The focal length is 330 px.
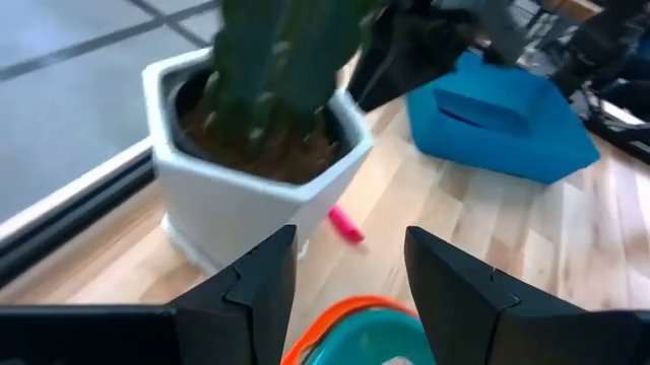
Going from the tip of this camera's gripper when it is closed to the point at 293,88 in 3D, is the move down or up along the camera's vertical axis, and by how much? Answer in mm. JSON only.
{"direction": "up", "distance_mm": 69}

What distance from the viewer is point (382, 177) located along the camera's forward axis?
0.40m

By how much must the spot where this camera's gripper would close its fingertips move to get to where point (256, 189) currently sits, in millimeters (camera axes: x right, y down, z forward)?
(-47, -17, 61)

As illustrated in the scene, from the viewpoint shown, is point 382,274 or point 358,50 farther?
point 382,274

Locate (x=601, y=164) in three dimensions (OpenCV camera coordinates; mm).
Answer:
(480, -36, 569)

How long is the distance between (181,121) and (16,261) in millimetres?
162

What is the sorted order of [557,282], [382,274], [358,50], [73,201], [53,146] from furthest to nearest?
[53,146], [557,282], [382,274], [73,201], [358,50]

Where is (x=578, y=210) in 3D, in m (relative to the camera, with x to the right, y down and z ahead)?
(0.363, 0.036, 0.470)

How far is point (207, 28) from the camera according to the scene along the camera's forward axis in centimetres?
199.7

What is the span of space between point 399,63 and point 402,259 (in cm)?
18.8

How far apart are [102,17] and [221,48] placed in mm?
2197

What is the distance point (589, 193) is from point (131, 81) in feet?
5.87

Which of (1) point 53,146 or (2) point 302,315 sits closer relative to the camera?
(2) point 302,315

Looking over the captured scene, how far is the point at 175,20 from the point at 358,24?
223.7 cm

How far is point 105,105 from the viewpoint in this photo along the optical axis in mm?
1433

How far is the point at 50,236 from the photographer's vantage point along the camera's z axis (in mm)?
240

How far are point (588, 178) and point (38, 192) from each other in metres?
1.55

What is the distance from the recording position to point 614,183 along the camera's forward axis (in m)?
0.55

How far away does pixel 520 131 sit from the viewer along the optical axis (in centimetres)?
55.7

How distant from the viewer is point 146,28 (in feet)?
6.03

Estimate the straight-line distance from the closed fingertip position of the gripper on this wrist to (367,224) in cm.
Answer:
24.1

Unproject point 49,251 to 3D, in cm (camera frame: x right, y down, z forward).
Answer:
(-21.0, 5.0, 24.5)

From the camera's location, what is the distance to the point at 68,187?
274mm

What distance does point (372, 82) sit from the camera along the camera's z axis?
0.27 meters

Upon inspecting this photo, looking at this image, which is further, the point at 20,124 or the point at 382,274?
the point at 20,124

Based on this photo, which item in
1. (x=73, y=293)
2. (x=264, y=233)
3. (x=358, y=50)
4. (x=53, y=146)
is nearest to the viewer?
(x=358, y=50)

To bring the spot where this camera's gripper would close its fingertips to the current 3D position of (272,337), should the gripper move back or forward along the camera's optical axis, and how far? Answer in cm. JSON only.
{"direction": "back", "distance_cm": 3.6}
